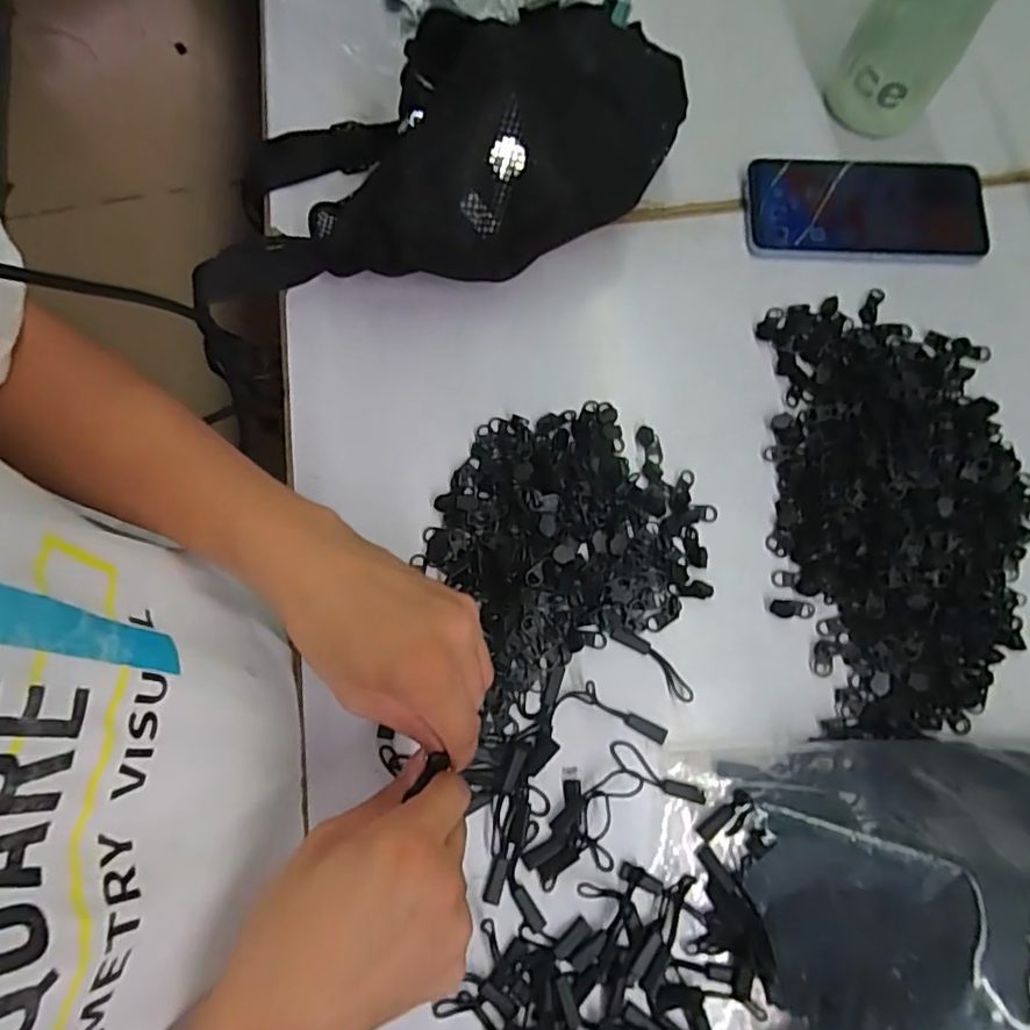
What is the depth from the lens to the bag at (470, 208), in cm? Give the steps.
Edges: (194, 270), (684, 119)
Real span across the line of sight ≈ 31.5 cm
Apparent span = √((684 - 194)² + (270 - 119)²) = 513 px
Focal length ≈ 650 px
Distance = focal length · real span / apparent span = 650 · 31.5 / 513 = 39.9 cm
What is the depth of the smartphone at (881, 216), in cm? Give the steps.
Edges: (743, 205), (984, 212)
Real span across the line of sight ≈ 16.5 cm
Apparent span = √((984 - 743)² + (212 - 205)²) = 241 px
Distance = focal length · real span / apparent span = 650 · 16.5 / 241 = 44.5 cm
